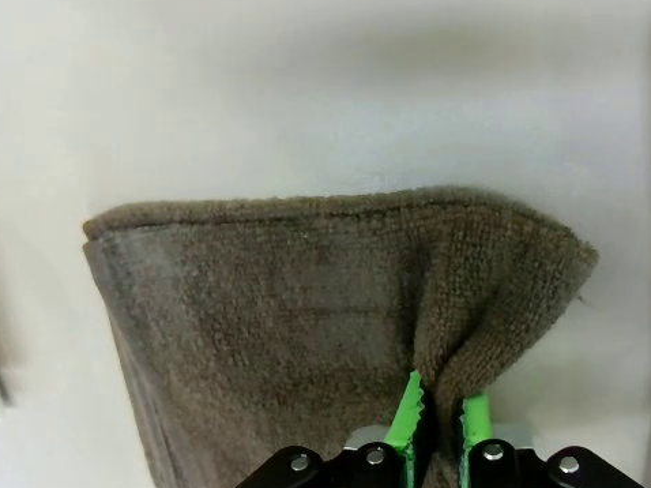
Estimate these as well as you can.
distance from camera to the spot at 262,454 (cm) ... 16.6
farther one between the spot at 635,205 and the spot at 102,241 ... spot at 102,241
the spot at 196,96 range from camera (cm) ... 14.5
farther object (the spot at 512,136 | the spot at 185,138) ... spot at 185,138
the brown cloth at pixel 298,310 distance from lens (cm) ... 15.2
